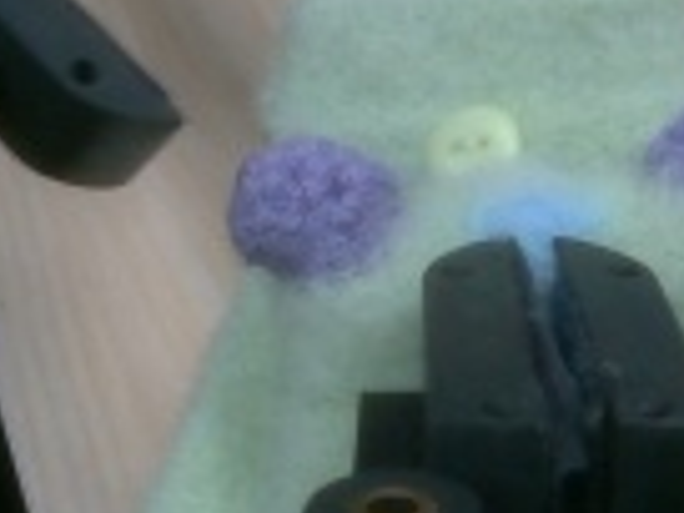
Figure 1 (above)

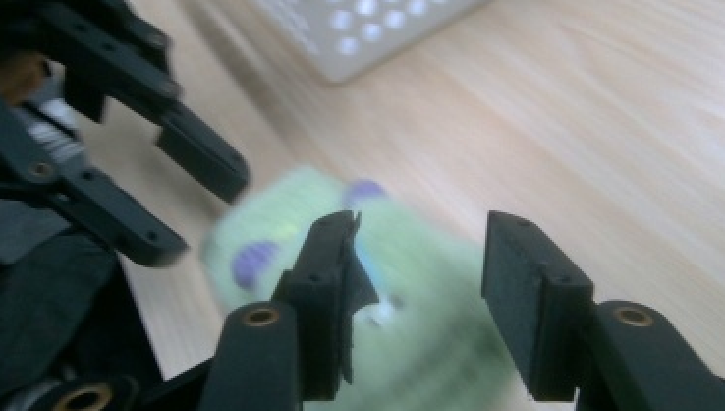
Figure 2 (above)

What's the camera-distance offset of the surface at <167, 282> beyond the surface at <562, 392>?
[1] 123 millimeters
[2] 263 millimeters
1
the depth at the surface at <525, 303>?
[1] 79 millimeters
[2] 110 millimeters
1
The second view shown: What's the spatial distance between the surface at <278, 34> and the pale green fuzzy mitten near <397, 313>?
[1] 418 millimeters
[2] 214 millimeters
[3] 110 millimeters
2
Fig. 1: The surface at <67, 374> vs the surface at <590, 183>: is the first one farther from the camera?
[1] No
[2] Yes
2
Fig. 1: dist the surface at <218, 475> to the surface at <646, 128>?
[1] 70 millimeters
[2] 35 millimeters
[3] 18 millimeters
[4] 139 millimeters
1
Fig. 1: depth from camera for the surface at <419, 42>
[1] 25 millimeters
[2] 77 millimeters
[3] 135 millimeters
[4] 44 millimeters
3
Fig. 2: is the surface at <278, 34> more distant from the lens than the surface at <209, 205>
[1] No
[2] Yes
2
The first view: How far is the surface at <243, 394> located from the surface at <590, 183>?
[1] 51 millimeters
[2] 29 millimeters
1
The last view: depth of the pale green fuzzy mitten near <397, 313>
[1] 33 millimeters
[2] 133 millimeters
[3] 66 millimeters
2
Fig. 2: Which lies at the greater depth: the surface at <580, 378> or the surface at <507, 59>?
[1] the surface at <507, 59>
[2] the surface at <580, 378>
1
